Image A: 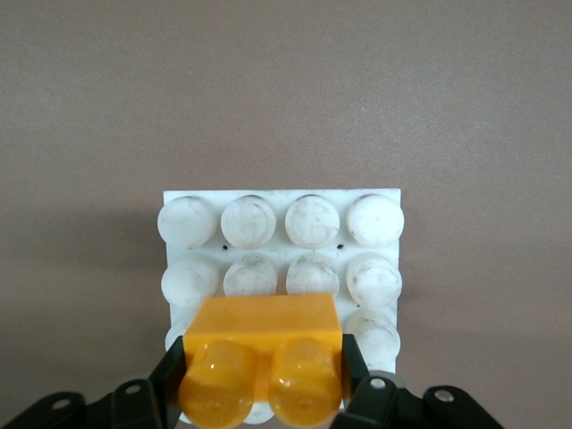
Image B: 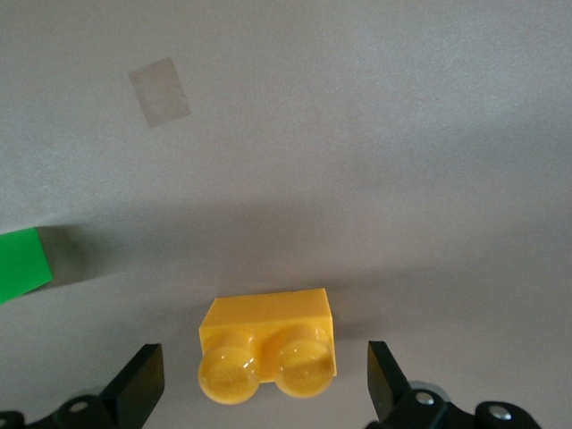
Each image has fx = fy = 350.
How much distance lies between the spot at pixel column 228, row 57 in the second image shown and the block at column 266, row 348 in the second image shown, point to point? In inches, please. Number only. 5.6
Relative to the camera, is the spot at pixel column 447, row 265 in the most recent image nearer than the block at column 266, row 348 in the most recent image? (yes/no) No.
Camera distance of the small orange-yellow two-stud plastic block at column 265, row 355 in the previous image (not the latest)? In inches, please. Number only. 5.2
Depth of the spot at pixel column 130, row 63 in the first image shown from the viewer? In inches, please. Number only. 6.9
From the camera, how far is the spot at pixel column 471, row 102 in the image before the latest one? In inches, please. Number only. 6.9
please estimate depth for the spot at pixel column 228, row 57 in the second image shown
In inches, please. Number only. 6.8
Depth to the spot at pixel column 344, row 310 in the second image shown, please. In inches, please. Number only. 7.7
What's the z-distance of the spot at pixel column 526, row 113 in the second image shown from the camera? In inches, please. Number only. 7.0
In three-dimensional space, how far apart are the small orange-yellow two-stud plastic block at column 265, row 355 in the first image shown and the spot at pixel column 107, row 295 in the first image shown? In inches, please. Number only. 4.5
